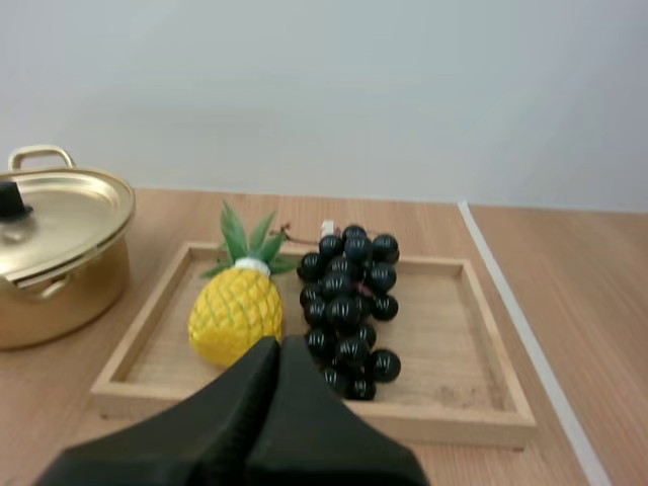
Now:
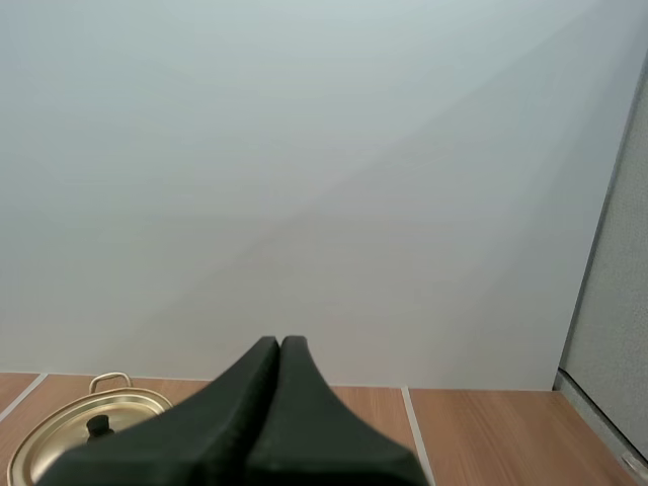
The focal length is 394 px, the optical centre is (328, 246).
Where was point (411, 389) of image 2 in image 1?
[471, 205]
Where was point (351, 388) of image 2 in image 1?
[389, 202]
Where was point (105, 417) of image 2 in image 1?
[12, 182]
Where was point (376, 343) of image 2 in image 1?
[429, 134]
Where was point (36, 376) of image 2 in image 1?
out of view
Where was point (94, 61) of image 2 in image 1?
out of view
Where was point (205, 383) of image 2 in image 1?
[192, 192]
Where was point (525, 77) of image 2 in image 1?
out of view
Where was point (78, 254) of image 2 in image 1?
out of view
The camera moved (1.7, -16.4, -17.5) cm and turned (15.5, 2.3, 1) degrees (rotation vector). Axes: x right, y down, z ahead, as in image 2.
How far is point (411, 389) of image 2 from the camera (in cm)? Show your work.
Match in image 1: (471, 205)
Lens distortion: small
Corrected for the turn = (471, 205) rotated by (-15.5, -2.3, -1) degrees = (455, 310)
Disparity in y = 310 − 389 = -79 px
Pixels from centre = 310 − 246 = 64 px
Depth = (focal length × move down − pixels from centre × move ahead) / disparity = (394 × (-16.4) − 64 × (-17.5)) / (-79) = (-6461.6 − (-1120)) / (-79) = -5341.6 / (-79) = 67.6 cm
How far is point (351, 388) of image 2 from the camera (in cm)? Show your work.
Match in image 1: (389, 202)
Lens distortion: small
Corrected for the turn = (389, 202) rotated by (-15.5, -2.3, -1) degrees = (373, 308)
Disparity in y = 308 − 388 = -80 px
Pixels from centre = 308 − 246 = 62 px
Depth = (focal length × move down − pixels from centre × move ahead) / disparity = (394 × (-16.4) − 62 × (-17.5)) / (-80) = (-6461.6 − (-1085)) / (-80) = -5376.6 / (-80) = 67.2 cm
